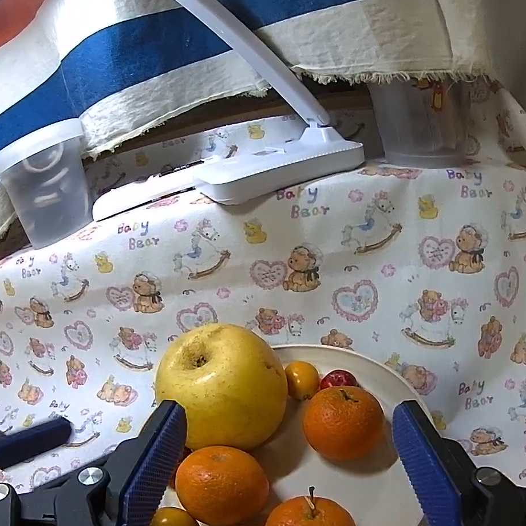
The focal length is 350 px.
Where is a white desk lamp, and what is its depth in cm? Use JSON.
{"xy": [234, 180], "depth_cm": 22.1}
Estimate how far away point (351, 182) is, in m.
0.241
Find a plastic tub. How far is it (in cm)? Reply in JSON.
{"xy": [422, 118], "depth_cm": 22.5}
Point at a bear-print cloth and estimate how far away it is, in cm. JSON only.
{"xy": [447, 276], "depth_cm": 24.9}
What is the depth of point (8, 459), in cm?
12.8
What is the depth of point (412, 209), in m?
0.243
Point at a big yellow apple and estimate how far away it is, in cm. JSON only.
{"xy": [228, 379], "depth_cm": 19.1}
